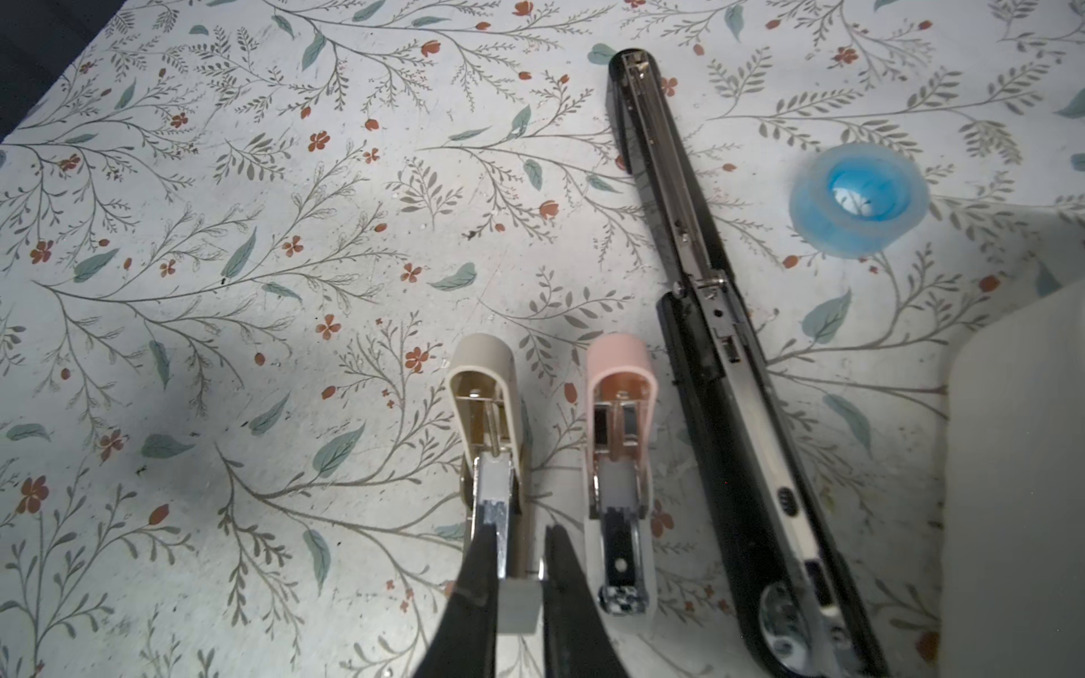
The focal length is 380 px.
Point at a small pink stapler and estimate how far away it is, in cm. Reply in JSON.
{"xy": [623, 387], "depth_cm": 12.1}
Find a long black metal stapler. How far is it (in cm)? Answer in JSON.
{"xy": [804, 625], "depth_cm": 12.6}
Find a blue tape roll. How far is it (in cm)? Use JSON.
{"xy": [860, 199], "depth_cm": 19.1}
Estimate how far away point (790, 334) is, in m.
0.18
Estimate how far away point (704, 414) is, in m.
0.16
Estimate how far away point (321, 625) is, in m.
0.17
